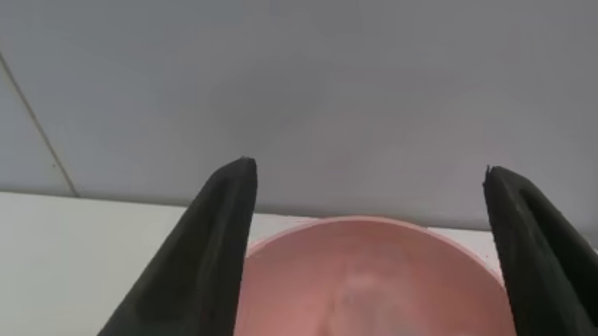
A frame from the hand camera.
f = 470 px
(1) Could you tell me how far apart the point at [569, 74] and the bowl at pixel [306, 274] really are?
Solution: 0.174 metres
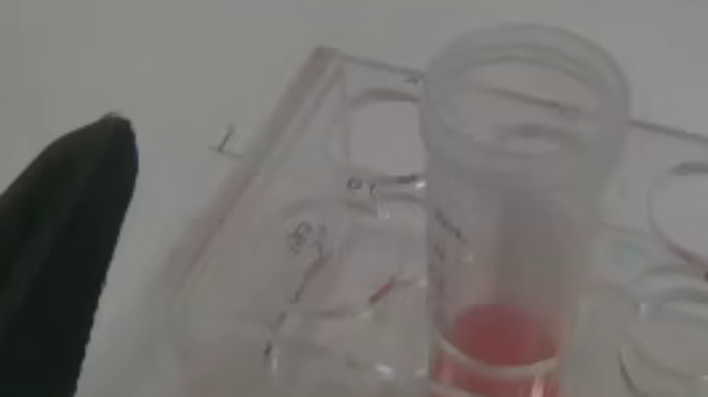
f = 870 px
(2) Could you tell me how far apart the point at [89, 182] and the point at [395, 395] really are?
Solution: 0.142 metres
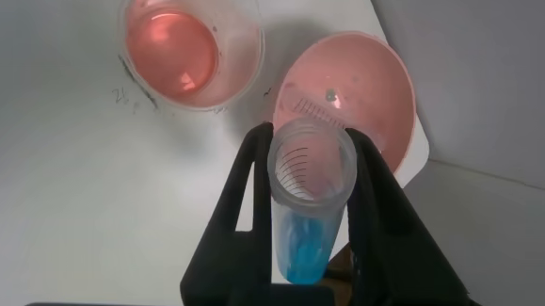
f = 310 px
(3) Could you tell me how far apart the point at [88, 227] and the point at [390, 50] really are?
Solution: 0.302 metres
